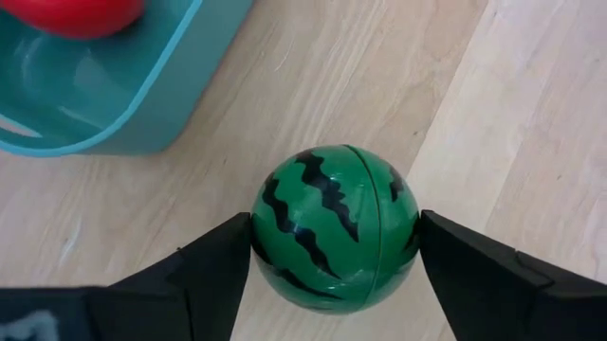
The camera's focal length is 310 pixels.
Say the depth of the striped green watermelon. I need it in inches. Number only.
3.4
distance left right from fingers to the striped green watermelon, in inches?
left: 0.1
